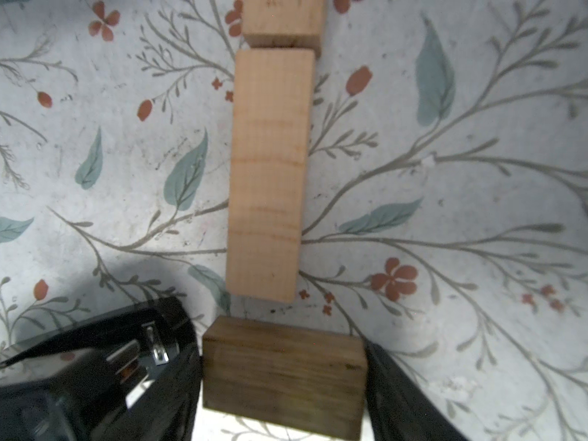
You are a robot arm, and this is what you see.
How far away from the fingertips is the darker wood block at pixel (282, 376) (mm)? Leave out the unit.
10
